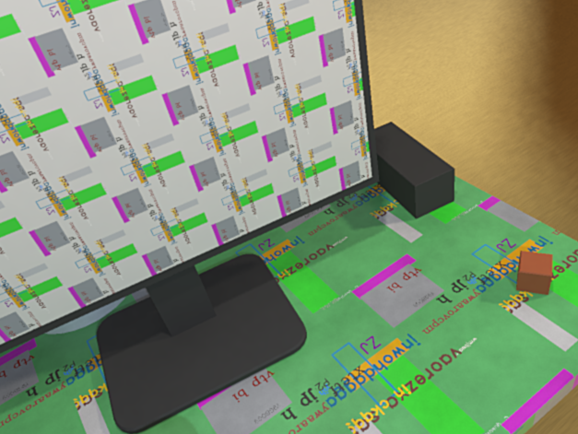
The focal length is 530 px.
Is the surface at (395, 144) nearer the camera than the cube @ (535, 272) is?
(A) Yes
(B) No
B
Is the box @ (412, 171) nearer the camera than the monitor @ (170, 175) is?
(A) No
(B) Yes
A
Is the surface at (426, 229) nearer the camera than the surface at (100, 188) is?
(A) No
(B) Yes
A
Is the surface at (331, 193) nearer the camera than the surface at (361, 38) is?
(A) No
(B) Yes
A
